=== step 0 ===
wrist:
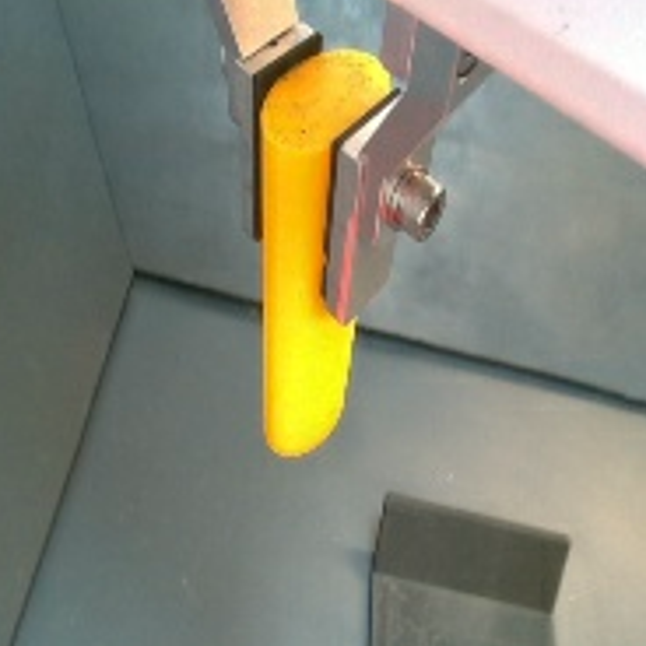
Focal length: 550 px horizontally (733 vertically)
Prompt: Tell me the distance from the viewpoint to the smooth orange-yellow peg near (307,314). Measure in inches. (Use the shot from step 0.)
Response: It's 6.0 inches away.

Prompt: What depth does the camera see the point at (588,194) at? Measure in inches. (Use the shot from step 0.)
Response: Close to 15.8 inches.

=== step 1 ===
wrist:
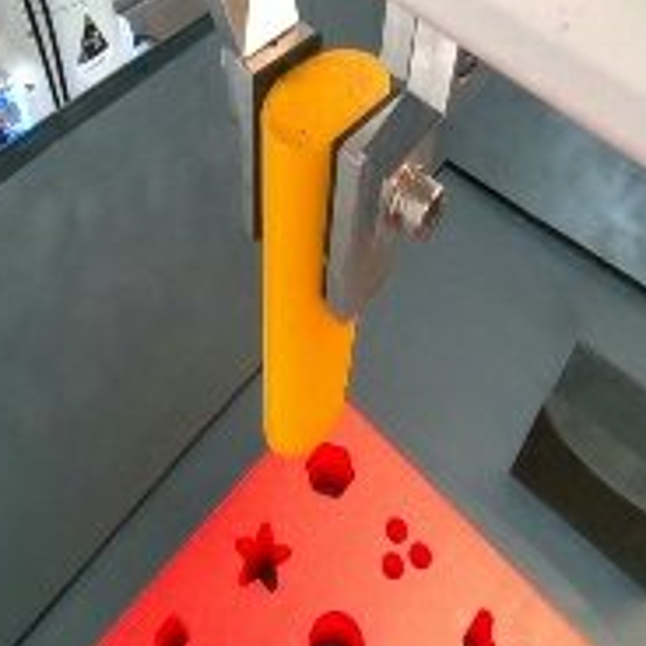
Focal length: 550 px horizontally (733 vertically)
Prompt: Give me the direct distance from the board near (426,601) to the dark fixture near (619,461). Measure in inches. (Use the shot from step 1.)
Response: Best guess: 8.5 inches.

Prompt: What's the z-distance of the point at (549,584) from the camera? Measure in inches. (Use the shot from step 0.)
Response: Somewhere near 14.1 inches.

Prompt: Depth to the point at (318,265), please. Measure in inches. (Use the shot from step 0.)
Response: I'd estimate 5.6 inches.

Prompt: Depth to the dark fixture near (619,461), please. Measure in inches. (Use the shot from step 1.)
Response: Looks like 18.5 inches.

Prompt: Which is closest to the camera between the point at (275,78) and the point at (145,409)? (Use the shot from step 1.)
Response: The point at (275,78), it seems.

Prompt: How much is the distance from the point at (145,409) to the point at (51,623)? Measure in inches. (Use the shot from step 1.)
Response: Approximately 5.4 inches.

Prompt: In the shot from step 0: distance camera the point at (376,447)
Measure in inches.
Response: Its depth is about 16.0 inches.

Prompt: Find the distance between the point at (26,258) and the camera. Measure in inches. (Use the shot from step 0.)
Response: It's about 13.6 inches away.

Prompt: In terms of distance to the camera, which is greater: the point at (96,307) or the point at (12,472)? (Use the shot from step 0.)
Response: The point at (96,307), by depth.

